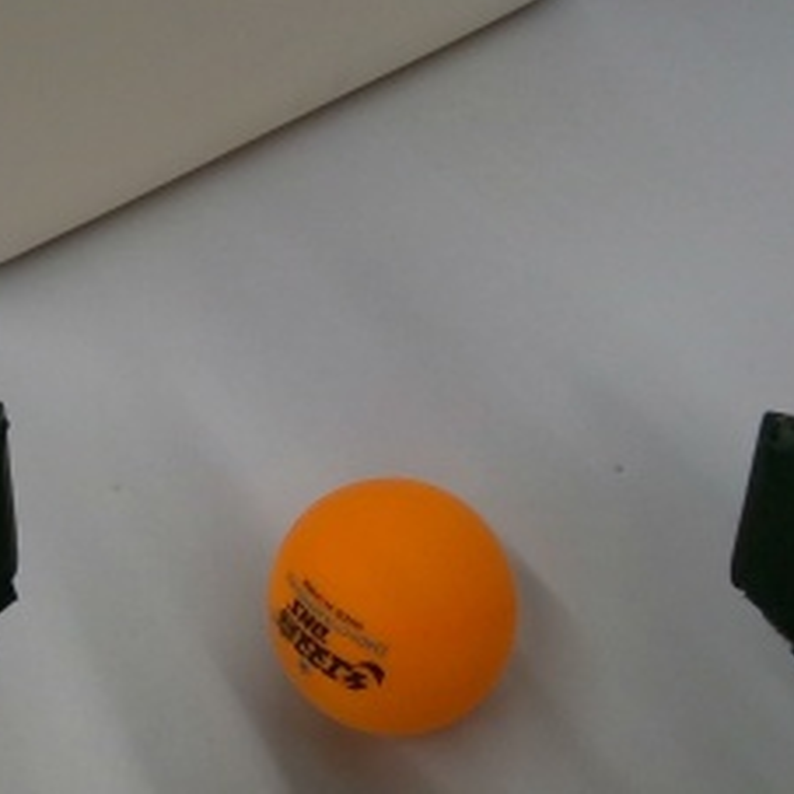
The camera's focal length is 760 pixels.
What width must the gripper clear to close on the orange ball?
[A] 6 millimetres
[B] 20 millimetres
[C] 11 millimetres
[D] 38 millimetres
D
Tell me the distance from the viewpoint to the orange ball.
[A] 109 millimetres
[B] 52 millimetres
A
